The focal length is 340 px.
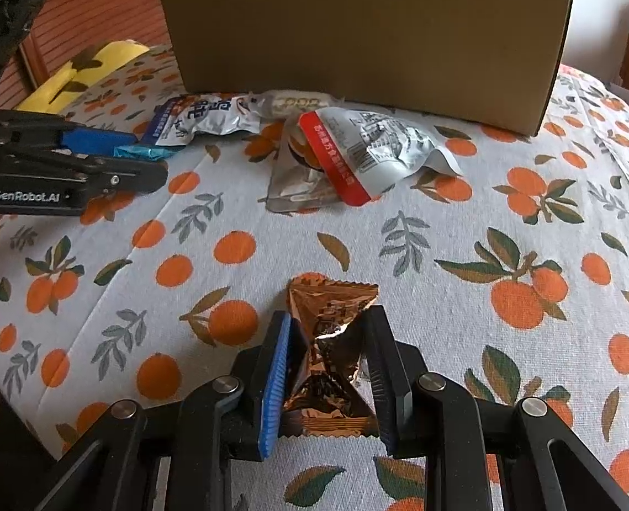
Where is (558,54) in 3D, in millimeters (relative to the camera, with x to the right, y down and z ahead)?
(151, -122, 142)

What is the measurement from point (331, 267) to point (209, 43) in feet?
0.70

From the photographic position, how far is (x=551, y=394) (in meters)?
0.10

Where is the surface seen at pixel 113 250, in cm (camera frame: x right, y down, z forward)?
(-11.0, -0.1, 16.3)

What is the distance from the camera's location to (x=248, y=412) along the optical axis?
7.1 cm

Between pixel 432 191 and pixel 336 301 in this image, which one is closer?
pixel 336 301

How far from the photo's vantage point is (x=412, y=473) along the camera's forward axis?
9.3 centimetres

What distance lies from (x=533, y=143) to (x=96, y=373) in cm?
29.1

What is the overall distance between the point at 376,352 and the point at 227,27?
0.805 feet

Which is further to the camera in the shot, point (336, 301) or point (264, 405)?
point (336, 301)

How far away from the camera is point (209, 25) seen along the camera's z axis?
211mm

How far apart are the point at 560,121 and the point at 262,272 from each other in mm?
265

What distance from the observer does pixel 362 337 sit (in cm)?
10.7

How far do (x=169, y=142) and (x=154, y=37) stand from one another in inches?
36.21

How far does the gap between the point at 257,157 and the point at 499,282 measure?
0.502 ft

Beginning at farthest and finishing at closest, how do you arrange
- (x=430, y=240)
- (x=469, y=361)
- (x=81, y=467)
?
1. (x=430, y=240)
2. (x=469, y=361)
3. (x=81, y=467)

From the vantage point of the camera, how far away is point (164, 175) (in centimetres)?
18.9

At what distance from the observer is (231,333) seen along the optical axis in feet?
0.43

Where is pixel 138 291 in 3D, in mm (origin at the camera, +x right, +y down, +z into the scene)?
(-84, 18, 146)

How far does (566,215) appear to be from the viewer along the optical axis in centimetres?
15.2

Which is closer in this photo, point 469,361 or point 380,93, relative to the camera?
point 469,361

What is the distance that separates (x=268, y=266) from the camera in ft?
0.49

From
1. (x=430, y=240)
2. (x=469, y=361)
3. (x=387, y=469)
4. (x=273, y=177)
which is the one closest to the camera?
(x=387, y=469)
